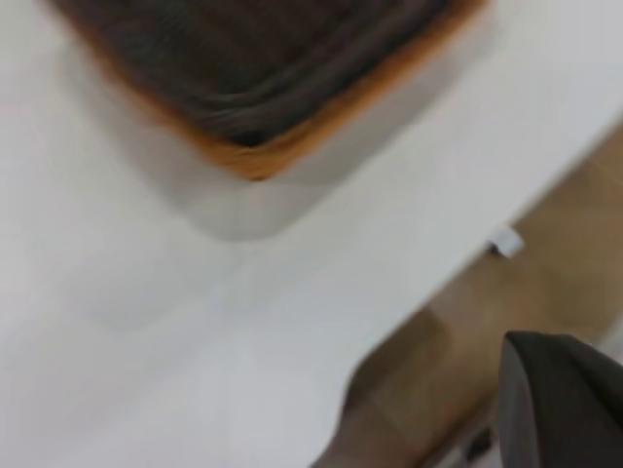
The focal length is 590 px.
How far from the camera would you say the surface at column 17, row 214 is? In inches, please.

16.7 in.

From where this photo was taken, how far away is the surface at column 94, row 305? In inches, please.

16.4 in.

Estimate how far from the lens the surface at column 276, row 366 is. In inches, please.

16.0 in.

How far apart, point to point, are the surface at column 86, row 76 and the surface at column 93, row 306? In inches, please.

6.9 in.

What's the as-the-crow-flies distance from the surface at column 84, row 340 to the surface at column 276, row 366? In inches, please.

5.3 in.

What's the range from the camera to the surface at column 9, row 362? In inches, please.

16.0 in.

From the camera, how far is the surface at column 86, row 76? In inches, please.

18.0 in.

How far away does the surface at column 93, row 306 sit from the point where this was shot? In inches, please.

16.4 in.

